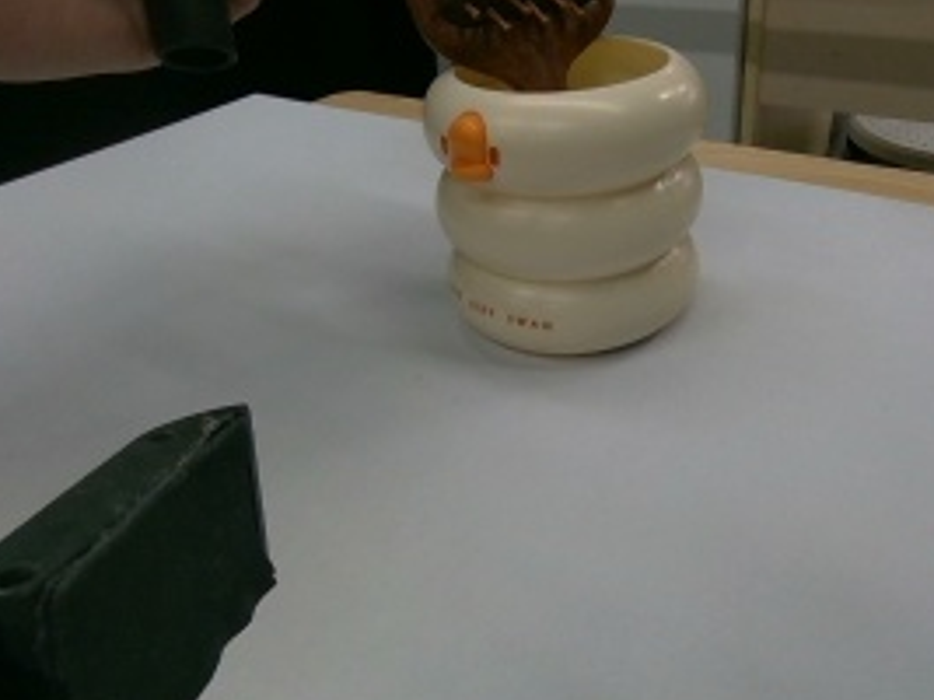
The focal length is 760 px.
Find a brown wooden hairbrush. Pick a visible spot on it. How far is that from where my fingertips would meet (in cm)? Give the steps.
Where the fingertips would meet: pixel (607, 428), depth ≈ 11.2 cm
Brown wooden hairbrush: pixel (508, 19), depth ≈ 26.9 cm
Ahead = object depth - fingertip depth = 26.9 - 11.2 = 15.7 cm
Right of the fingertips ≈ -2.3 cm
Down from the fingertips ≈ -13.6 cm
Straight-line distance = √(ahead² + right² + down²) = √(15.7² + (-2.3)² + (-13.6)²) = 20.9 cm
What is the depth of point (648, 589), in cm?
20.7
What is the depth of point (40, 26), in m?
0.229
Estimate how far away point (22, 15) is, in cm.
22.5
